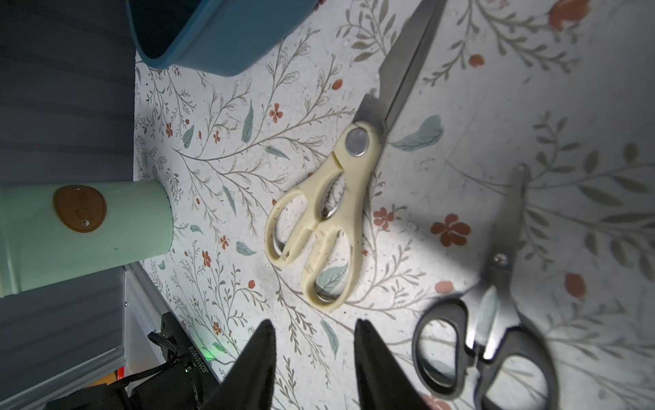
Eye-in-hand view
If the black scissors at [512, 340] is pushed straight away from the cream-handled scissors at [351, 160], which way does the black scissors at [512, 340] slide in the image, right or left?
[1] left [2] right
2
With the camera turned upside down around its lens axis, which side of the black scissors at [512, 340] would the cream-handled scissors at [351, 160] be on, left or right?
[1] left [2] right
2
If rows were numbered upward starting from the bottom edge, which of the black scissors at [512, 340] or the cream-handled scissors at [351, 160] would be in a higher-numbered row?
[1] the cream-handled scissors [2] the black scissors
1
